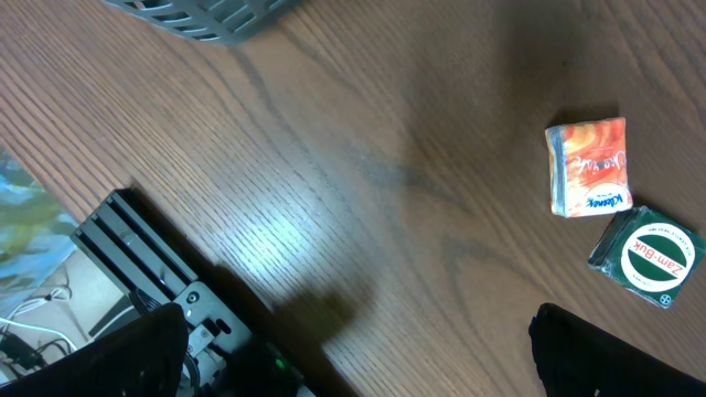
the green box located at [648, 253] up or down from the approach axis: Down
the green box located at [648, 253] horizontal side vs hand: Right
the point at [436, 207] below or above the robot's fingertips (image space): Above
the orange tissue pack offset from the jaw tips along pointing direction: 19.2 cm
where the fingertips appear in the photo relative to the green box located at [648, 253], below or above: Below
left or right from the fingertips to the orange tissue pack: Right
